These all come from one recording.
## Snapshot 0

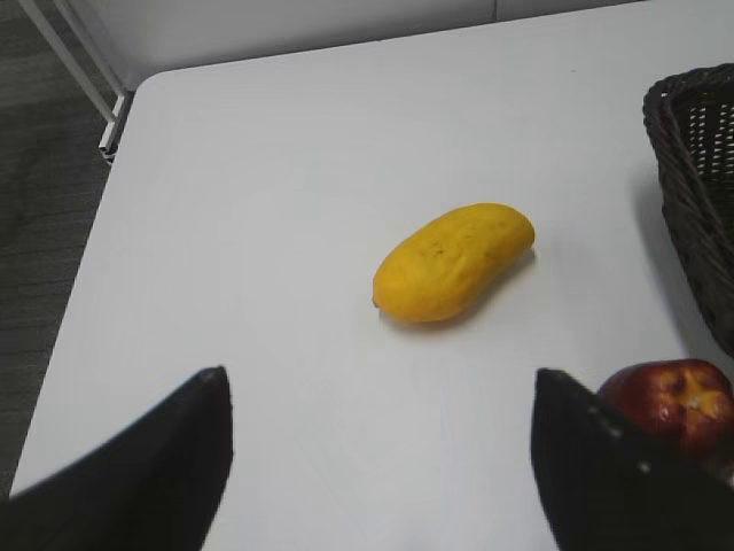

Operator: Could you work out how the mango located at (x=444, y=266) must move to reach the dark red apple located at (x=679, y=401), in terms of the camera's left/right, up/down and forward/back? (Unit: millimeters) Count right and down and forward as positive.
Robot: (101, 63, -92)
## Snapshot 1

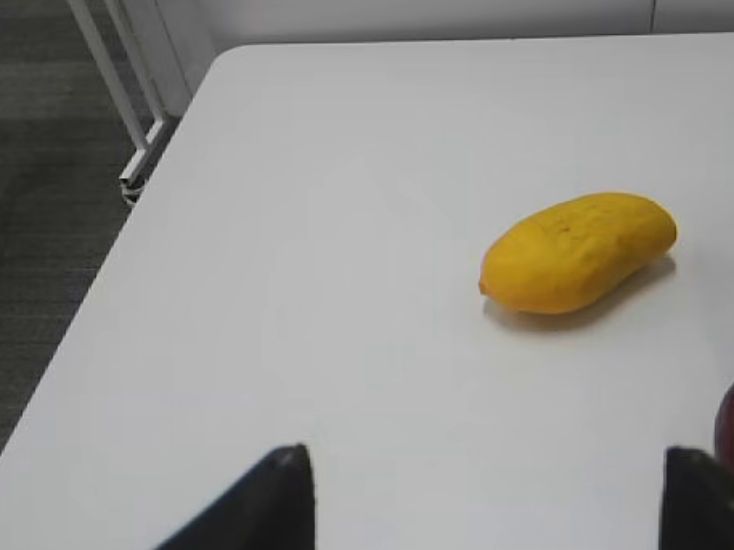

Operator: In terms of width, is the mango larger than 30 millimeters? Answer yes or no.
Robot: yes
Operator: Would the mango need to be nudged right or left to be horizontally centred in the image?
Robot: left
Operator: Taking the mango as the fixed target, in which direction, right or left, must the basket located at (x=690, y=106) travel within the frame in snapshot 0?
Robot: left
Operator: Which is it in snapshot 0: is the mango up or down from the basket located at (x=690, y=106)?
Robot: down
